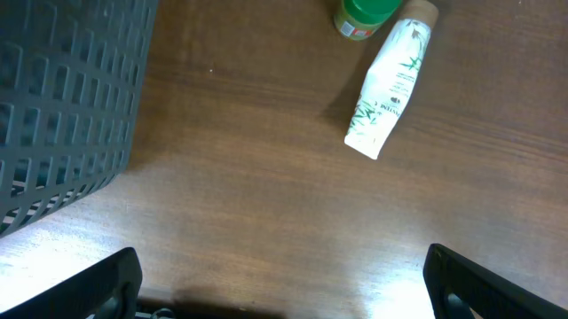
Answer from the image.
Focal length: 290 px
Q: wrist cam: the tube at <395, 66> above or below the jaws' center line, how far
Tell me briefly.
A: Just 0.015m up.
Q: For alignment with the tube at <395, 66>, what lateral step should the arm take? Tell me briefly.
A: Estimate: 0.147m to the right.
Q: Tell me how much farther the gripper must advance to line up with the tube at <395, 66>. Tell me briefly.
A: Roughly 0.331m.
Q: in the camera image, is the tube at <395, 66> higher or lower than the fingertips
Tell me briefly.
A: The tube at <395, 66> is higher in the camera image.
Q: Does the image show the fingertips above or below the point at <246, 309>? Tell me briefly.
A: In the image, the fingertips are above the point at <246, 309>.
